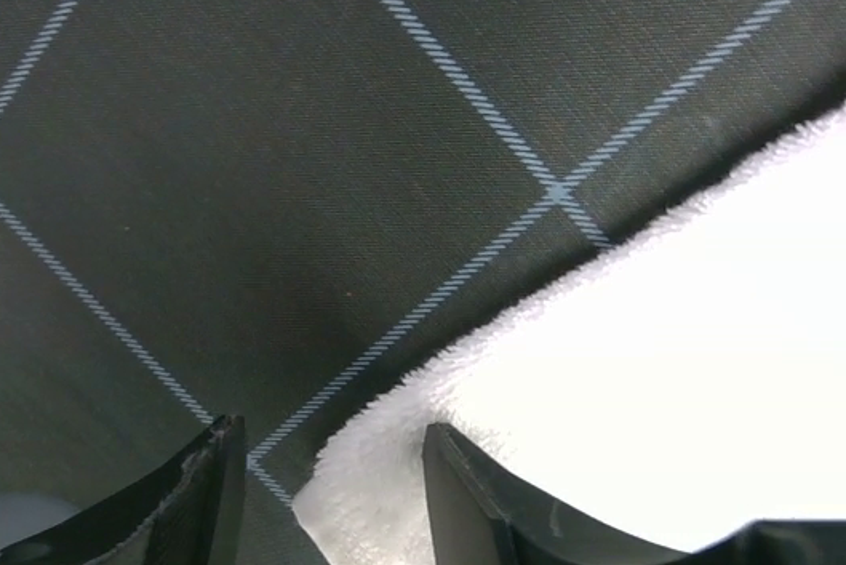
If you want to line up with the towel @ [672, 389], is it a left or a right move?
right
